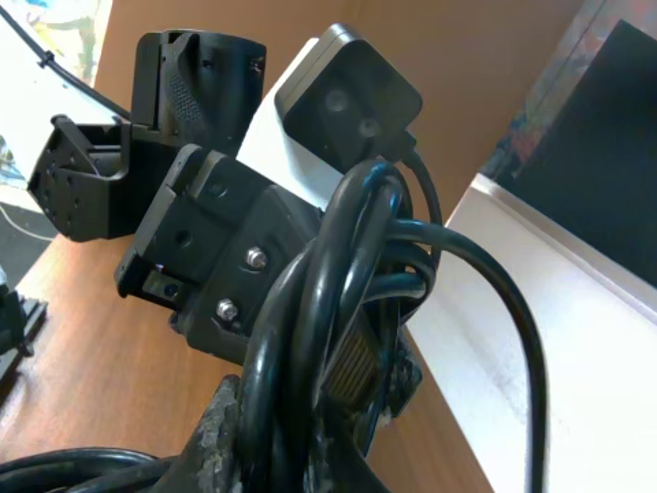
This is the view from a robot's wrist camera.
Measured from the camera, the spot at (548, 174) is 1057 mm away.
The distance from the camera to the spot at (518, 244) is 894 mm.
The direct distance between the spot at (548, 174) and the spot at (505, 106) works out to 194 mm.
